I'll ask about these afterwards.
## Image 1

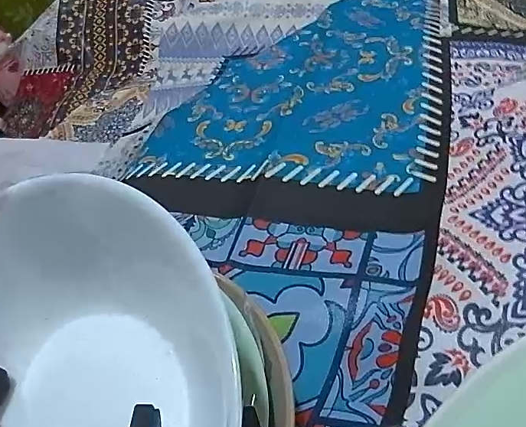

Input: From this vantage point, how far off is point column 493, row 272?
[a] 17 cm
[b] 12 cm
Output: a
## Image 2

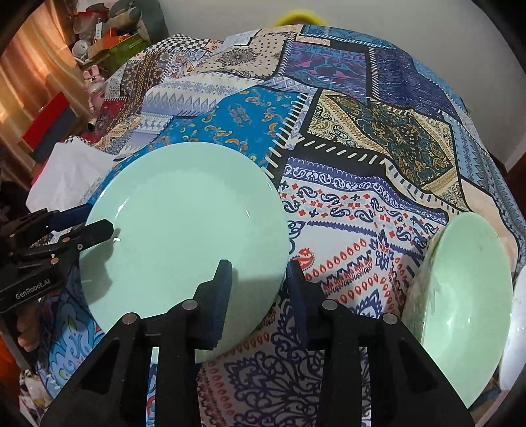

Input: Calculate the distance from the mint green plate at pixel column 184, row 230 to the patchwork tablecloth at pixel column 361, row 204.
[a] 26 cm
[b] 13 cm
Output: b
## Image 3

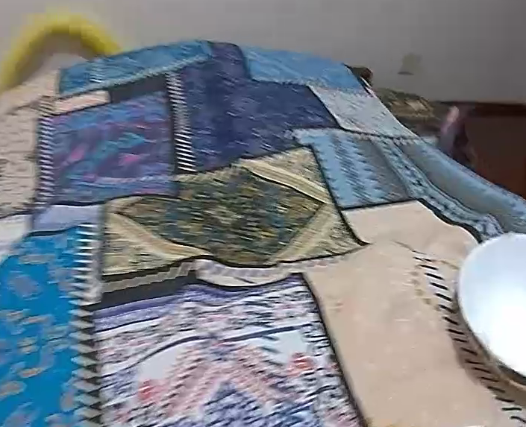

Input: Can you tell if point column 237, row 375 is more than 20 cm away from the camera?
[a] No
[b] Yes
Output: b
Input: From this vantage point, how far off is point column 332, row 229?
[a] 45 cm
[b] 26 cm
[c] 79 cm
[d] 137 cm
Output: a
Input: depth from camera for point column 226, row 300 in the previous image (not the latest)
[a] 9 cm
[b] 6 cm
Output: a
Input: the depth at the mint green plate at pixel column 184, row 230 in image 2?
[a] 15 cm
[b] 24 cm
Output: a
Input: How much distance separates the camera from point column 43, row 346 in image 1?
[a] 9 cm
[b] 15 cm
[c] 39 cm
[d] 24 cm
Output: b
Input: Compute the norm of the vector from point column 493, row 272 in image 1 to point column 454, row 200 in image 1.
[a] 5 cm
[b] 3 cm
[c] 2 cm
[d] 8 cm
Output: a
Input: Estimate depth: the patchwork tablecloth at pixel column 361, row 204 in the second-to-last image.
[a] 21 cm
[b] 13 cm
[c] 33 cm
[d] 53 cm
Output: b
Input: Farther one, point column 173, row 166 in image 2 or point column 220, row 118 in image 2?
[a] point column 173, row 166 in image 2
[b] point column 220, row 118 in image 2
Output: b
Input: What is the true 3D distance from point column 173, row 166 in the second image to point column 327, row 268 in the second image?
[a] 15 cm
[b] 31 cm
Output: a
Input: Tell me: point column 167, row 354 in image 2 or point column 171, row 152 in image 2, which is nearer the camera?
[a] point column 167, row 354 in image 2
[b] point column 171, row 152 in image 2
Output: a
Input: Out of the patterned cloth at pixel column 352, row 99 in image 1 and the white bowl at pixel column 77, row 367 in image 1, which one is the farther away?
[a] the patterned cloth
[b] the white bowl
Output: a
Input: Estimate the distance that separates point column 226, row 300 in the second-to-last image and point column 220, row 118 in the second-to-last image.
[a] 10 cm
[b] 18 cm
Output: b
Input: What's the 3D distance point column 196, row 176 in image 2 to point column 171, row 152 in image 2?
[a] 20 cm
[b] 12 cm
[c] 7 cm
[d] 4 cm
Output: d
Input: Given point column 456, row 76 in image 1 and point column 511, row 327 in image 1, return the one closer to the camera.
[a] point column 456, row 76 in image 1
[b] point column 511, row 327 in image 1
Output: b
